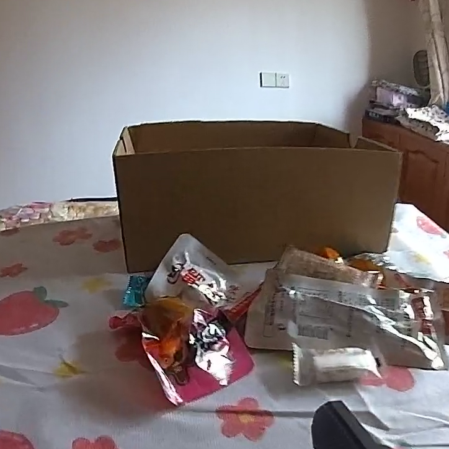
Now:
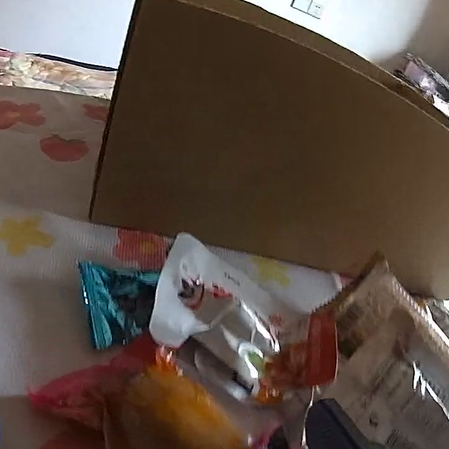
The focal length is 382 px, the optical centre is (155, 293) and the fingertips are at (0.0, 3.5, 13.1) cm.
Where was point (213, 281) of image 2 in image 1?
[193, 263]
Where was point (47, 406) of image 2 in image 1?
[116, 328]
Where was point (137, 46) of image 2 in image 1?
[122, 183]
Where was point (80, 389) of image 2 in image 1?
[128, 316]
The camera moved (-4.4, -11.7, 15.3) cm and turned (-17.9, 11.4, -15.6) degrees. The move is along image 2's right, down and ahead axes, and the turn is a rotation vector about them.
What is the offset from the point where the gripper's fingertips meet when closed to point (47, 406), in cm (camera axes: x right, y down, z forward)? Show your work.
Match in image 1: (116, 328)
Lens distortion: large, but it has little effect on this depth
With the camera's turn undone = (116, 328) rotated by (17.9, -11.4, 15.6) degrees = (43, 183)
Disparity in y = 183 - 406 = -223 px
Pixels from centre = 183 - 293 = -110 px
Depth = (focal length * move down - pixels from centre * move ahead) / disparity = (382 * (-11.7) - (-110) * 15.3) / (-223) = (-4469.4 - (-1683)) / (-223) = -2786.4 / (-223) = 12.5 cm
Right of the camera ~ -3.7 cm
Down from the camera ~ 3.9 cm
From the fingertips = (right, down, depth) - fingertips = (-3.7, 3.9, 12.5) - (0.0, 3.5, 13.1) = (-3.7, 0.4, -0.6) cm
Between the fingers? maybe
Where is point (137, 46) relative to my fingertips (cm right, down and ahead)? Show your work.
Match in image 1: (122, 183)
Lens distortion: large, but it has little effect on this depth
With the camera's turn undone = (122, 183) rotated by (17.9, -11.4, 15.6) degrees = (87, 12)
Disparity in x = 87 - 137 = -50 px
Pixels from centre = 87 - 155 = -68 px
Depth = (focal length * move right - pixels from centre * move ahead) / disparity = (382 * (-4.4) - (-68) * 15.3) / (-50) = (-1680.8 - (-1040.4)) / (-50) = -640.4 / (-50) = 12.8 cm
Right of the camera ~ -0.7 cm
Down from the camera ~ -9.7 cm
From the fingertips = (right, down, depth) - fingertips = (-0.7, -9.7, 12.8) - (0.0, 3.5, 13.1) = (-0.7, -13.2, -0.3) cm
Between the fingers? no
